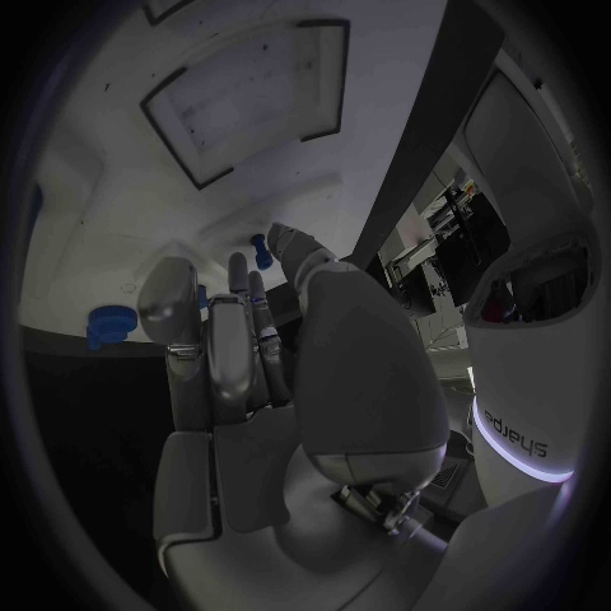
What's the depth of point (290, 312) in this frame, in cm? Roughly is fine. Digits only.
49
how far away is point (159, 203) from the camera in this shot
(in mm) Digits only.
71
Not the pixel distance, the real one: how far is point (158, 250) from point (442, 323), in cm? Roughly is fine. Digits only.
450
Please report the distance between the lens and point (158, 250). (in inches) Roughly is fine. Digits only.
4
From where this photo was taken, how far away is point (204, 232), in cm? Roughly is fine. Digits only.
11
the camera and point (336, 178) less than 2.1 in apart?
No
